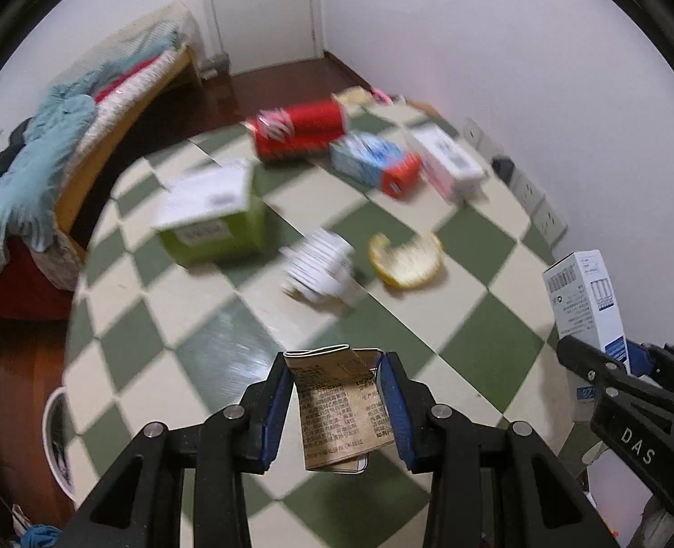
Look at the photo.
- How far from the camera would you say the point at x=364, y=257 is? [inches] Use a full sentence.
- The distance between the lens and the point at x=364, y=257 is 9.7in.
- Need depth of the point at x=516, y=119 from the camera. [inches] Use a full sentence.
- The estimated depth of the point at x=516, y=119 from the camera is 18.8in.
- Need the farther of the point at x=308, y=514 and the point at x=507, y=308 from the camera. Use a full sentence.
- As for the point at x=308, y=514 and the point at x=507, y=308, the farther away is the point at x=507, y=308.
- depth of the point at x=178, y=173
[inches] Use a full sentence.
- Relative to the camera, the point at x=178, y=173 sits at a depth of 13.5in.
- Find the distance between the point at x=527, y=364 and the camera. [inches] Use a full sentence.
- Looking through the camera, the point at x=527, y=364 is about 7.4in away.
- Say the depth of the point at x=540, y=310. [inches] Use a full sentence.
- The distance from the camera to the point at x=540, y=310 is 8.3in.
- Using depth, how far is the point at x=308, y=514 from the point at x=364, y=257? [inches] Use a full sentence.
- Between the point at x=308, y=514 and the point at x=364, y=257, the distance is 8.5in.
